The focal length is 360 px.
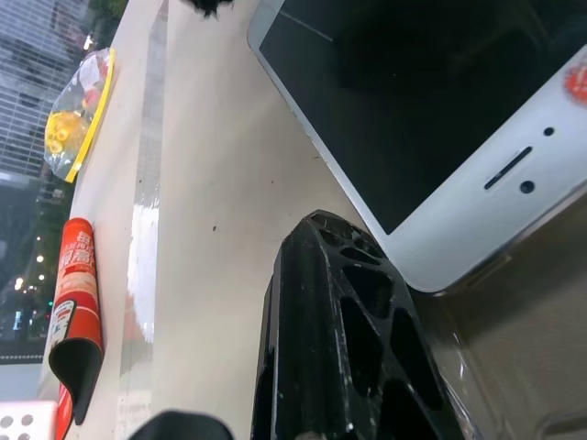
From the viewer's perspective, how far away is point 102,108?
44.5 centimetres

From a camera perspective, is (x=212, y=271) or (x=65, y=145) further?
(x=65, y=145)

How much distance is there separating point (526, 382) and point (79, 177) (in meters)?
0.58

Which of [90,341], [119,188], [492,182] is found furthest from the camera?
[119,188]

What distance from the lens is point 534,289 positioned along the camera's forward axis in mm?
64

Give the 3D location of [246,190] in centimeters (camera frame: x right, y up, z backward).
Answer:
(-1.8, 1.2, -13.6)

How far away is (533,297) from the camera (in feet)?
0.21

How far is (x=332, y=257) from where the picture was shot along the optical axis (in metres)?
0.07

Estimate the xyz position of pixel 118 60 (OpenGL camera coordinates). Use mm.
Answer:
(-218, 201, -446)

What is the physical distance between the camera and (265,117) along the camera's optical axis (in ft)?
0.44

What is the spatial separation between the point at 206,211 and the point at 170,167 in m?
0.07

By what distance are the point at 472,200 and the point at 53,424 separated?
1.113ft

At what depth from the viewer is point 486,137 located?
65mm

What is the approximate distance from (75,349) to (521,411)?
0.26m

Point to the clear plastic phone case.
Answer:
(499,367)

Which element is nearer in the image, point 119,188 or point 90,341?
point 90,341

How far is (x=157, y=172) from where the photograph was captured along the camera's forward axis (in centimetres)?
22.8

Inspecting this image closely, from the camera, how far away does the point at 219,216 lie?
148mm
